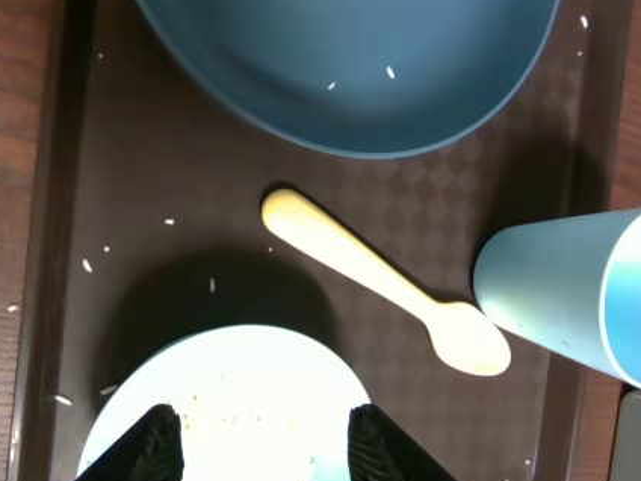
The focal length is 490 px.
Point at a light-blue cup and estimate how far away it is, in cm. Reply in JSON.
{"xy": [628, 315], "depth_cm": 23.5}
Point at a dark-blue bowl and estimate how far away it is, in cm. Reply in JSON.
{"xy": [369, 68], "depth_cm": 24.0}
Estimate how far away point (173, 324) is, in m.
0.221
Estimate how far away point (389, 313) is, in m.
0.255
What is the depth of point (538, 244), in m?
0.230
